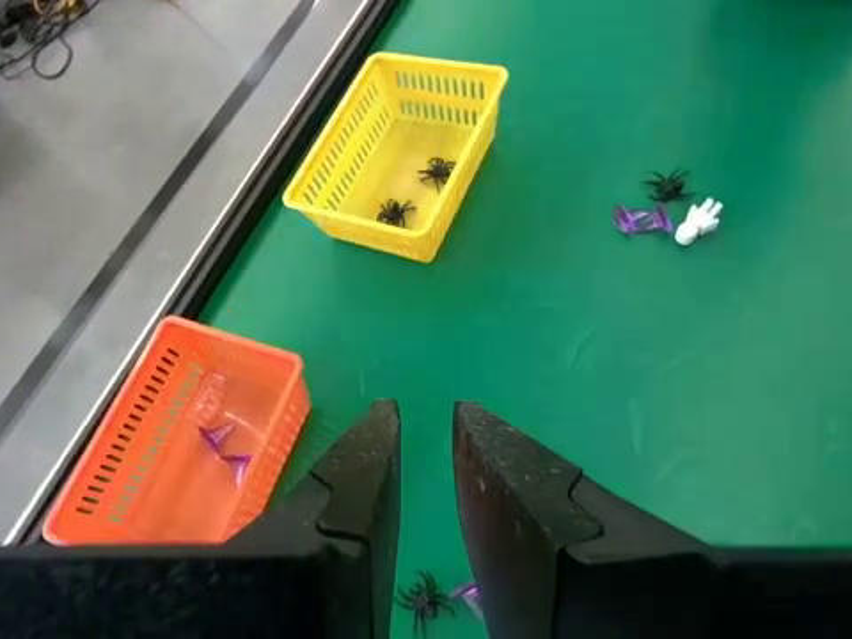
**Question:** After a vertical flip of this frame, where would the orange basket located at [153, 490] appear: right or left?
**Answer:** Left

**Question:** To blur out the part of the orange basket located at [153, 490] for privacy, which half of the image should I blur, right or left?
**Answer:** Left

